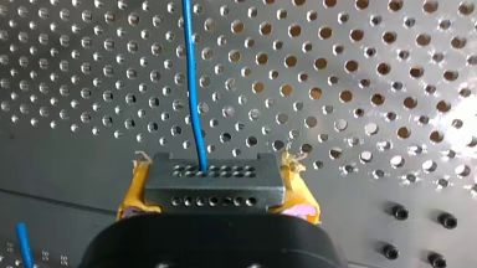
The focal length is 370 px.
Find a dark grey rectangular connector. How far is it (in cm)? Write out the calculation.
Pixel: (240, 186)
Endpoints: (147, 182), (282, 182)
Span in pixels = 282 − 147 = 135 px
Physical span ≈ 4.3 cm
Depth = focal length × physical span / span in pixels = 370 × 4.3 / 135 = 11.8 cm
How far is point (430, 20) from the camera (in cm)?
23.3
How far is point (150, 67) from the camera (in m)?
0.287
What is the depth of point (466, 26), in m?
0.229
